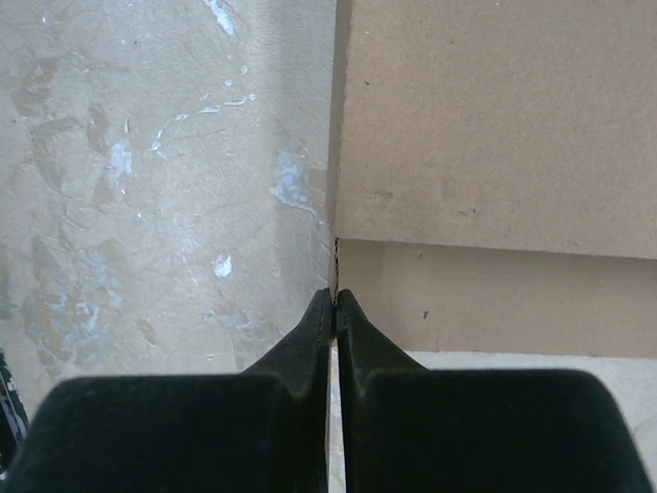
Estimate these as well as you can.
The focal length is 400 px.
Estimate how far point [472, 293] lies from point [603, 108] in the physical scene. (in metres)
0.086 metres
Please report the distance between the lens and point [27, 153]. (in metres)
0.159 metres
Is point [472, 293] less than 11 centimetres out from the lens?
no
